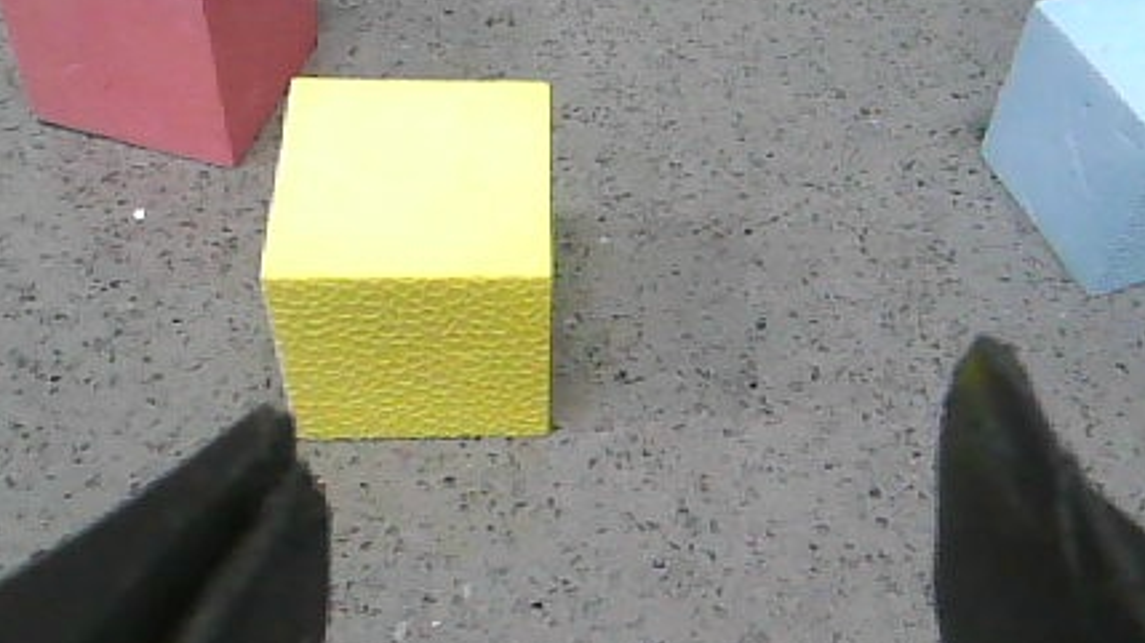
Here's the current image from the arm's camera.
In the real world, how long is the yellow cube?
about 8.4 cm
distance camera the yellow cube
about 27.3 cm
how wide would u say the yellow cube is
about 5.9 cm
